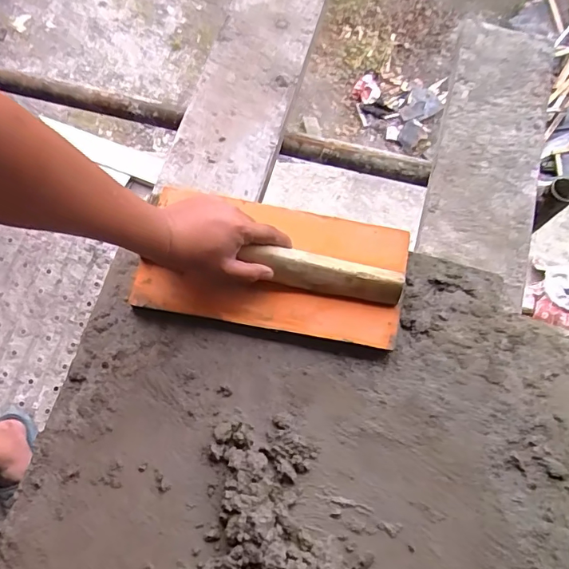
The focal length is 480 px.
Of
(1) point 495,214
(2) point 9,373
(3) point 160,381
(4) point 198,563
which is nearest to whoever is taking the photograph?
(4) point 198,563

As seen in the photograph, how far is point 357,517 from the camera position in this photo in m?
0.54

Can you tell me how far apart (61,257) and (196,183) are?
1.947ft

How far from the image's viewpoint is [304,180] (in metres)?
2.68

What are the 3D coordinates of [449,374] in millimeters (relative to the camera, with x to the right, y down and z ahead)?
(203, 111, 599)

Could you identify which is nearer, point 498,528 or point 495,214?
point 498,528

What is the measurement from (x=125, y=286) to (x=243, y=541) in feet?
1.08

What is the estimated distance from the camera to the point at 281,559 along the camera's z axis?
511mm

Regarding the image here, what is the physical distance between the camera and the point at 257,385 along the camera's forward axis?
577 millimetres

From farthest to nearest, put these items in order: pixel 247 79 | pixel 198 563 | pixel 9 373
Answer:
pixel 9 373 > pixel 247 79 > pixel 198 563

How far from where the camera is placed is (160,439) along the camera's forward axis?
555mm

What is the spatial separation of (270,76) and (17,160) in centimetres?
53.7

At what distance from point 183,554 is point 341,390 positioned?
251 millimetres

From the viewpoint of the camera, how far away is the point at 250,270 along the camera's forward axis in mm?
555

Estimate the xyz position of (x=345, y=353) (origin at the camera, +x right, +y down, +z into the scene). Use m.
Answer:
(0.074, 0.085, 0.594)

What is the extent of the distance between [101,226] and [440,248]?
0.46 m

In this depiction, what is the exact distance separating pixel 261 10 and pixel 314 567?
82.1 centimetres

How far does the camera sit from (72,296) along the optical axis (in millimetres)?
1101

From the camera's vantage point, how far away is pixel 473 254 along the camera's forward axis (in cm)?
68.1

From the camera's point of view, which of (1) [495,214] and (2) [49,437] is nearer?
(2) [49,437]

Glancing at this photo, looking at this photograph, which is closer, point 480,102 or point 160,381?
point 160,381

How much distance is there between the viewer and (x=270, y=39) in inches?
31.31

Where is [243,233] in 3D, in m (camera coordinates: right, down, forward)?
(-0.046, -0.057, 0.537)
